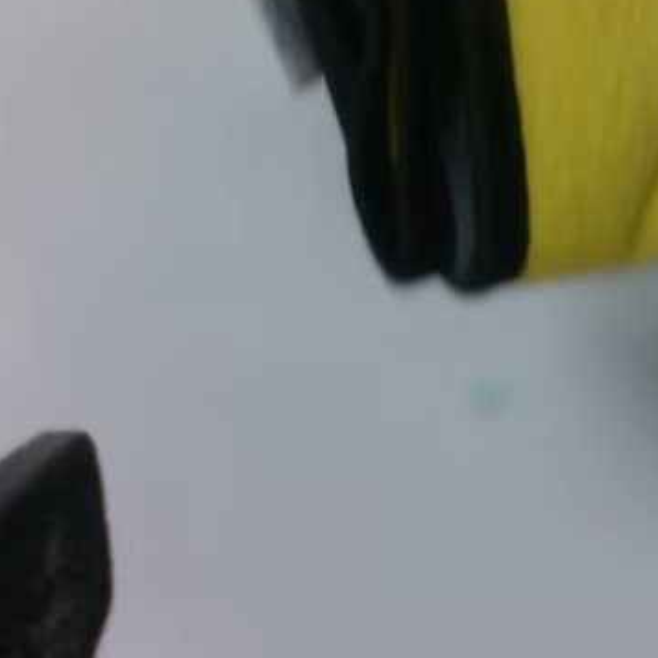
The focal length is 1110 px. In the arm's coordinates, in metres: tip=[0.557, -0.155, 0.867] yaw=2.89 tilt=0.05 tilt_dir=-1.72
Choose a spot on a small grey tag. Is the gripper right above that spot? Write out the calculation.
Small grey tag: at (287, 30)
Spot straight below the gripper: (516, 154)
Offset right in the image ≈ -0.049 m
Offset up in the image ≈ 0.028 m
Image right, in the arm's axes = (cos(yaw), sin(yaw)) = (cos(2.89), sin(2.89)) = (-0.969, 0.249)
Image up, in the arm's axes = (-sin(yaw), cos(yaw)) = (-0.249, -0.969)
Move = offset right · image right + offset up · image up = -0.049 · (-0.969, 0.249) + 0.028 · (-0.249, -0.969) = (0.041, -0.039) m
New position = tip + move = (0.557, -0.155) + (0.041, -0.039) = (0.598, -0.194) m
Distance to move = √(0.041² + (-0.039)²) = 0.057 m
Lined up (within 0.02 m)? 0.057 ≥ 0.02, so no
